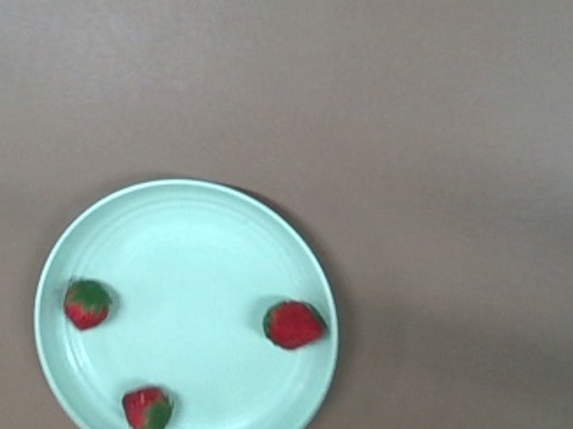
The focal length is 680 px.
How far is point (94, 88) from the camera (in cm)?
44.7
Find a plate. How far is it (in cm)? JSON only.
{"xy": [192, 264], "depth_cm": 45.4}
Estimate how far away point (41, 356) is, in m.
0.455
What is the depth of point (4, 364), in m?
0.490
